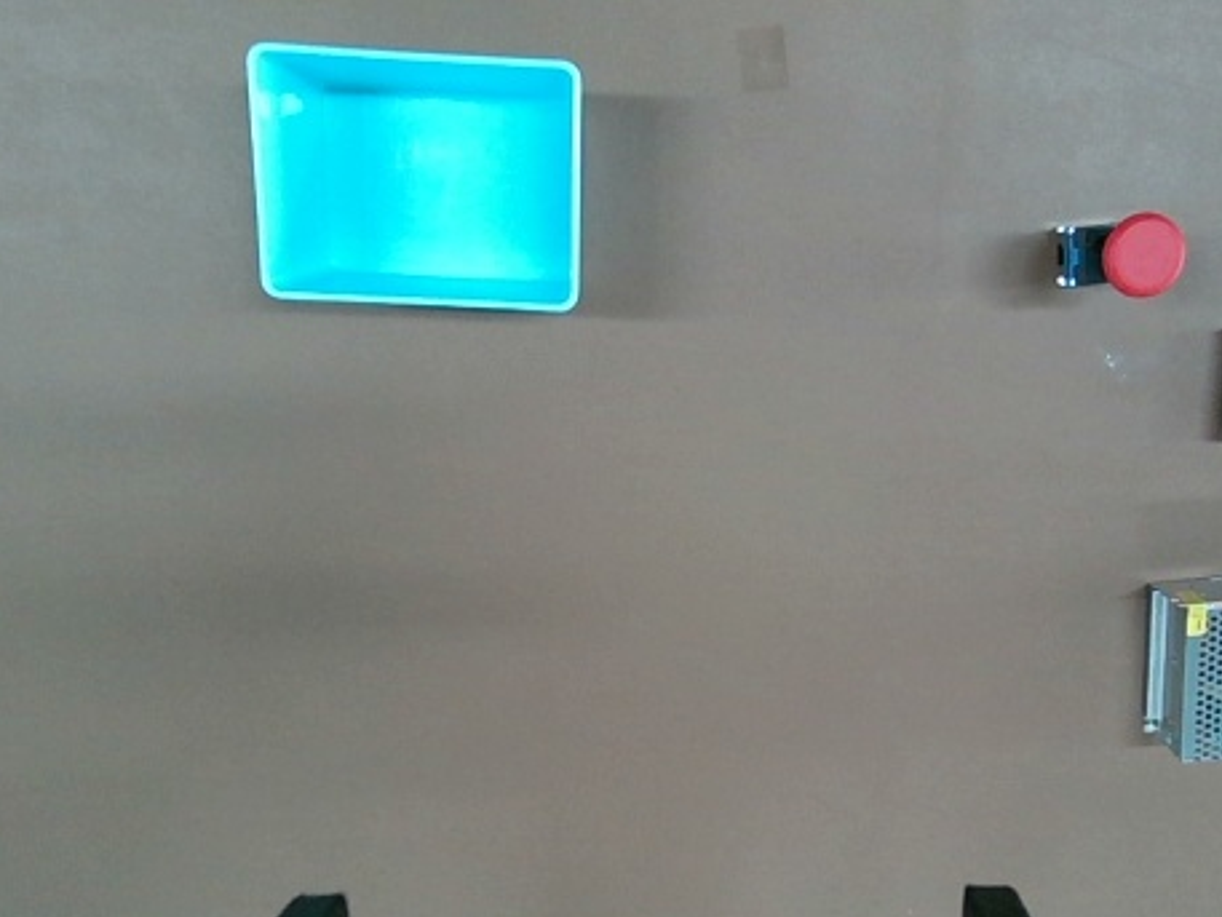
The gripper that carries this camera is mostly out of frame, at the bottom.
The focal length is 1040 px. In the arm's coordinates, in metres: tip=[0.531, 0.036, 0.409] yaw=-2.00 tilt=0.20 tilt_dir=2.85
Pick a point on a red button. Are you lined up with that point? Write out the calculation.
Red button: pixel (1143, 255)
Where the gripper would land: (687, 420)
Gap right in the image ≈ 0.216 m
Gap up in the image ≈ 0.087 m
Image right, in the arm's axes = (cos(yaw), sin(yaw)) = (cos(-2.00), sin(-2.00)) = (-0.416, -0.909)
Image up, in the arm's axes = (-sin(yaw), cos(yaw)) = (0.909, -0.416)
Move = gap right * image right + gap up * image up = 0.216 * (-0.416, -0.909) + 0.087 * (0.909, -0.416) = (-0.011, -0.233) m
Target = tip + move = (0.531, 0.036) + (-0.011, -0.233) = (0.520, -0.197) m
Length of the move = sqrt((-0.011)^2 + (-0.233)^2) = 0.233 m
Lined up (within 0.02 m)? 0.233 >= 0.02, so no
